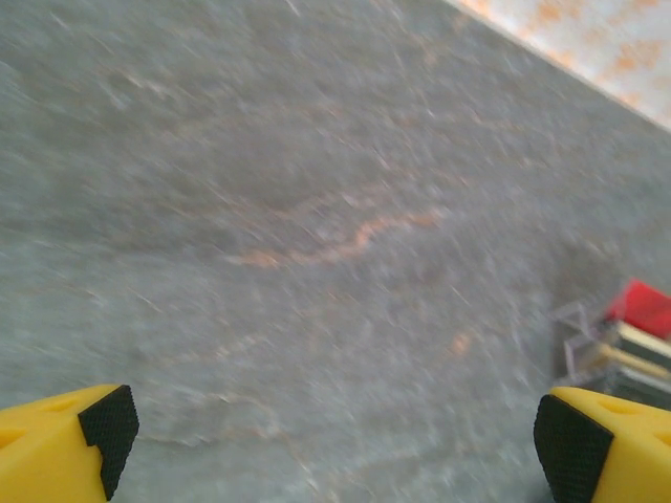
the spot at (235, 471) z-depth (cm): 22
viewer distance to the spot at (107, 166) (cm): 23
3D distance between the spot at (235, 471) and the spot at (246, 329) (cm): 8
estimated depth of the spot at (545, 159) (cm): 43
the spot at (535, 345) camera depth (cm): 35
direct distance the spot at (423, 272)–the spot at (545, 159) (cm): 22
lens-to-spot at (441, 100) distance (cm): 37
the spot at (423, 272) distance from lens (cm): 31
